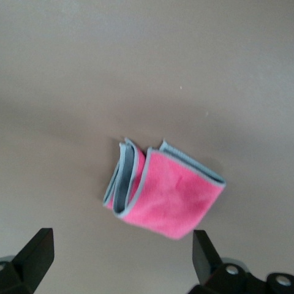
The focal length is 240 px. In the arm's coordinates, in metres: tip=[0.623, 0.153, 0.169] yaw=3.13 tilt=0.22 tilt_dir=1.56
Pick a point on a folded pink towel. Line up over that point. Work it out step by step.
Folded pink towel: pixel (171, 192)
Going straight down, the gripper lands at: (131, 152)
Error right in the picture ≈ 0.055 m
Error up in the picture ≈ -0.059 m
Picture right, in the arm's axes = (cos(yaw), sin(yaw)) = (cos(3.13), sin(3.13)) = (-1.000, 0.012)
Picture up, in the arm's axes = (-sin(yaw), cos(yaw)) = (-0.012, -1.000)
Move = error right · picture right + error up · picture up = 0.055 · (-1.000, 0.012) + (-0.059) · (-0.012, -1.000) = (-0.054, 0.060) m
Target = tip + move = (0.623, 0.153) + (-0.054, 0.060) = (0.569, 0.213) m
Length of the move = √((-0.054)² + 0.060²) = 0.081 m
Lined up already (within 0.02 m)? 0.081 ≥ 0.02, so no
